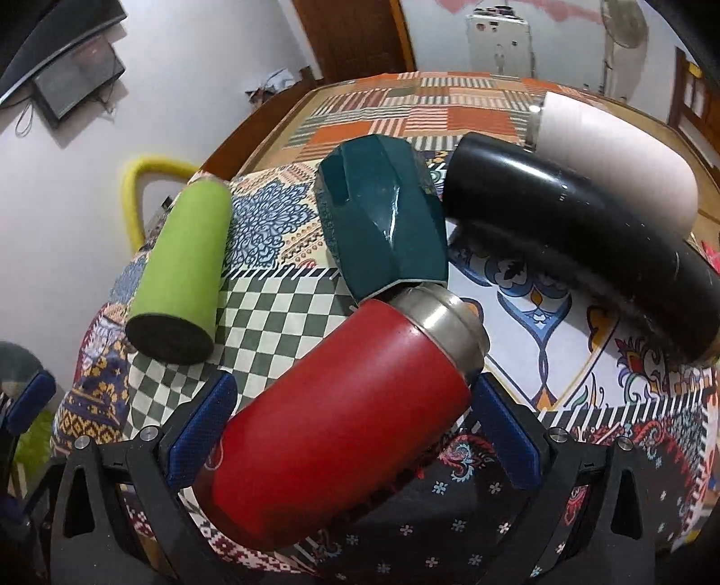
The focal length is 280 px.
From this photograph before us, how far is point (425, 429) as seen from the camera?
0.286 ft

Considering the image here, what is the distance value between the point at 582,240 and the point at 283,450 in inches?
6.11

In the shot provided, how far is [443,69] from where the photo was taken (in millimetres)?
1366

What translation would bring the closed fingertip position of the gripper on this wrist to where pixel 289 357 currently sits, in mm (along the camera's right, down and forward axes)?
(-39, -1, 35)

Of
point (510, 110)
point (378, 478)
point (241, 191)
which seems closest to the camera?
point (378, 478)

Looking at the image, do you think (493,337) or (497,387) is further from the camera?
(493,337)

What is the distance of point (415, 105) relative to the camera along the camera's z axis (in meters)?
0.692

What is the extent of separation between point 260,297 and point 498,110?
83.6 cm

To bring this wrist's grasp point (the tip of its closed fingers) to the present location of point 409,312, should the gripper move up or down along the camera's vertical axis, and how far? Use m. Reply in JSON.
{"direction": "up", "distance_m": 0.031}

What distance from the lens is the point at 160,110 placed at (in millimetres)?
879

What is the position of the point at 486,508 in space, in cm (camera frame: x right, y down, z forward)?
(6.2, 9.6, 8.9)

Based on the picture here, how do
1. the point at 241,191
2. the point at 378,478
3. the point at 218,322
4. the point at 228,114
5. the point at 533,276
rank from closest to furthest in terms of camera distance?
1. the point at 378,478
2. the point at 533,276
3. the point at 218,322
4. the point at 241,191
5. the point at 228,114

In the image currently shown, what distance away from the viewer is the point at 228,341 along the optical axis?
18.4cm

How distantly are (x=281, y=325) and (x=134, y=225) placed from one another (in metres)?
1.200

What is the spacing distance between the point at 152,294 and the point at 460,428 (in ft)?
0.622

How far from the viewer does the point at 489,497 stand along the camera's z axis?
0.092m

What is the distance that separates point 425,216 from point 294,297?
0.105 m

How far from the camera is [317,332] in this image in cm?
16.8

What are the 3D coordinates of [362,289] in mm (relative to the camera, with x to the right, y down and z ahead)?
(5, -4, 123)

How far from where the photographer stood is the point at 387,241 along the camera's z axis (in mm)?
116

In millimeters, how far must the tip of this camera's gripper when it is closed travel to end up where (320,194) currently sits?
103

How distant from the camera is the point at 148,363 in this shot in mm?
179

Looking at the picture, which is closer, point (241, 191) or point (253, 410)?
point (253, 410)

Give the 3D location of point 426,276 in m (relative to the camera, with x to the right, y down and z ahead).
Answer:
(0.032, -0.010, 0.116)

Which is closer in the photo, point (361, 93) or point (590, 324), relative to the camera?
point (590, 324)

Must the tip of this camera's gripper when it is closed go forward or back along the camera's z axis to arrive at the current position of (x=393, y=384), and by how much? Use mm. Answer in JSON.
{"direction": "back", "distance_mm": 44}
